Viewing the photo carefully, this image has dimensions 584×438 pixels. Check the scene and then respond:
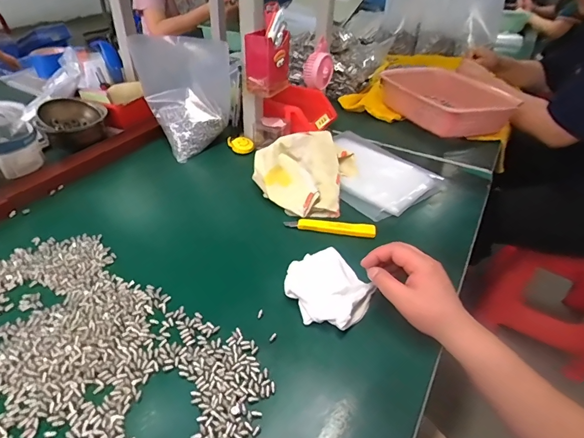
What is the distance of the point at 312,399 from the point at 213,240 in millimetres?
678

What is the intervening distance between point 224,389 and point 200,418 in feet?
0.106

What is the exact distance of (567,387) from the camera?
47.39 inches

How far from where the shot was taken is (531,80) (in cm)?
111.3

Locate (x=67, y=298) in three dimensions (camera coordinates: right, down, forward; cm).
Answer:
(-26.7, 9.5, 44.3)

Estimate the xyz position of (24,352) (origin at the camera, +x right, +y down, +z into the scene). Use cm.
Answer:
(-27.4, 13.7, 38.1)

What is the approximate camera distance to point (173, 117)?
710mm

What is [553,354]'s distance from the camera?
47.17 inches

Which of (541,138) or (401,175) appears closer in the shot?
(401,175)

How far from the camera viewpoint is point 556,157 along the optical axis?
944 mm

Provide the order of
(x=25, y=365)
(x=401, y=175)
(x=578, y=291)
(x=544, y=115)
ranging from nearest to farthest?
(x=25, y=365) < (x=401, y=175) < (x=544, y=115) < (x=578, y=291)

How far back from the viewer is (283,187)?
2.022 feet

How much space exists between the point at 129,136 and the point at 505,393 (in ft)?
2.417

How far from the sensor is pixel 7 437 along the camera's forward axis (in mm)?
326

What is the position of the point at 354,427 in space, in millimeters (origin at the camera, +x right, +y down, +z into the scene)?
(58, 192, 351)

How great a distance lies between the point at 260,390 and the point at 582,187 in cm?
107.6

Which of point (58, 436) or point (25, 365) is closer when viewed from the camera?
point (58, 436)

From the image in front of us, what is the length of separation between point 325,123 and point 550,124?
51.0cm

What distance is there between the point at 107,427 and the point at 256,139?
1.805 ft

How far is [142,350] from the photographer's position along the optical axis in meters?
0.397

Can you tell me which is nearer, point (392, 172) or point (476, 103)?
point (392, 172)

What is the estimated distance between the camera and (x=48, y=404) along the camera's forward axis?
34.8cm

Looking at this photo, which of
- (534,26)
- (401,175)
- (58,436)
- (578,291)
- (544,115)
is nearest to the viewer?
(58,436)
